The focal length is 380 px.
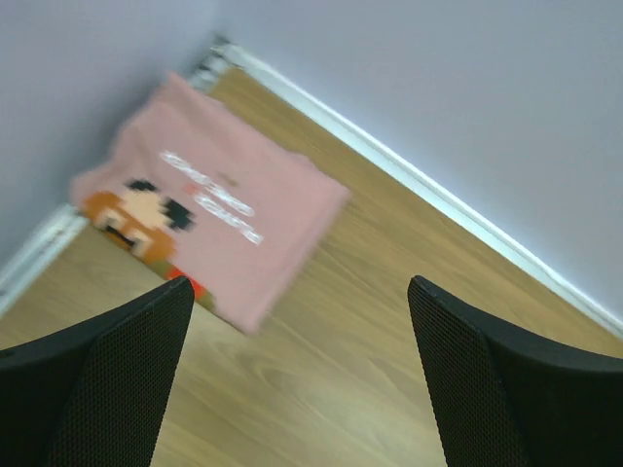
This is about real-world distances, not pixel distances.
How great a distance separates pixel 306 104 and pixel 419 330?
1.522ft

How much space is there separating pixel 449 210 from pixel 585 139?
0.20 m

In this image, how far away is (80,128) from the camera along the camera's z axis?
0.43 m

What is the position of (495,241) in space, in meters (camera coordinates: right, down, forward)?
(0.272, 0.005, 0.568)

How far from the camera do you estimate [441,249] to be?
53.7 cm

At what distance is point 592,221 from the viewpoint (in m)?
0.47

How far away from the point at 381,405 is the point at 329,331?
107mm

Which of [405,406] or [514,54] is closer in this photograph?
[514,54]

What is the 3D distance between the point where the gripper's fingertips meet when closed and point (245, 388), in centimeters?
31.3

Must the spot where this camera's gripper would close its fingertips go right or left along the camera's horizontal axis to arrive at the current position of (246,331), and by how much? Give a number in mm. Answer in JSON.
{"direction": "left", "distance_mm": 70}

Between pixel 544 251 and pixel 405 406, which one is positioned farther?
pixel 544 251

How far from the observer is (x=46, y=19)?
0.31 m

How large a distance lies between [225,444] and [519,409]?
0.40 meters

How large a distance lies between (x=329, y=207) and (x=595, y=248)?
36.3cm

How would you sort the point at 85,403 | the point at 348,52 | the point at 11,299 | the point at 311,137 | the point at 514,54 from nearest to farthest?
the point at 85,403 → the point at 514,54 → the point at 11,299 → the point at 348,52 → the point at 311,137

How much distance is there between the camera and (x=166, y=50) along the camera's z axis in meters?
0.49

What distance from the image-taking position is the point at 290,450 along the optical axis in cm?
41.2

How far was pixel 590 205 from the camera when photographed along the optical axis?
17.88 inches

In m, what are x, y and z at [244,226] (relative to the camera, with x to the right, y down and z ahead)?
(-0.083, -0.014, 0.456)

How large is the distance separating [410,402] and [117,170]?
0.44 meters

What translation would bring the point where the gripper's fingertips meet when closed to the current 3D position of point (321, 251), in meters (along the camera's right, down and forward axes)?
(0.016, -0.002, 0.338)

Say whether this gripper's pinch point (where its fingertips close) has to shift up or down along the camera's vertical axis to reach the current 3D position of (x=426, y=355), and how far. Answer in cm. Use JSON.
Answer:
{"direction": "down", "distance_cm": 2.1}

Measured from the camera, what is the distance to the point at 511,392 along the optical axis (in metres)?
0.07

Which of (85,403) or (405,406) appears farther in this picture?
(405,406)

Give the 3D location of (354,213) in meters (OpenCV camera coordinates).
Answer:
(0.055, -0.033, 0.515)

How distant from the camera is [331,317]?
0.47m

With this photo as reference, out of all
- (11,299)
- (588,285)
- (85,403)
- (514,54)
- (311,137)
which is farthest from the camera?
(588,285)
